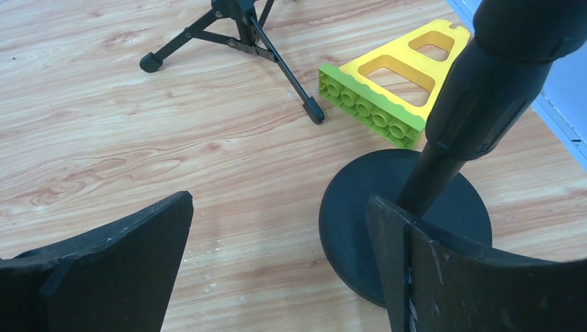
> How far away does the spot at 152,148 sit from the point where this was shot in mm? Roughly is fine.
~261 millimeters.
> How far away does the spot at 325,227 sit from the point where this was shot in mm? Roughly is fine.
~199 millimeters.
> How far away does the spot at 322,190 sit from the point where this was shot in mm? Roughly is fine.
~224 millimeters.
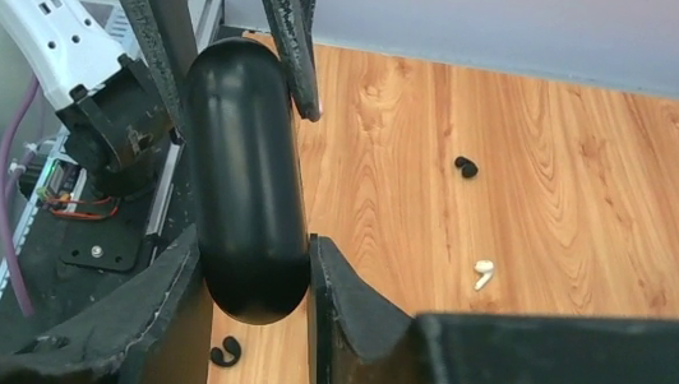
> How far away does the spot at 209,140 sit from the point where this was shot in mm? Roughly is fine.
~113 millimeters.
> How far away does the spot at 417,79 sit from the point where this was shot in mm? Roughly is fine.
~686 millimeters.
> How far away does the spot at 469,343 sit from the point where this was shot in mm? Roughly is fine.
~35 millimeters.
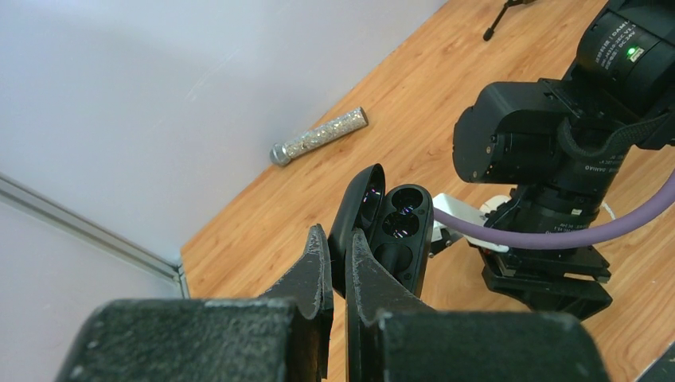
> How far away does the spot at 1,199 sit from the point where this was shot in mm? Roughly is fine.
~570 millimeters.
> How far away does the spot at 488,119 sit from the point where this was shot in mm? Roughly is fine.
~223 millimeters.
> How far away does the spot at 368,155 sit from the point where this was shot in mm? Roughly is fine.
~655 millimeters.
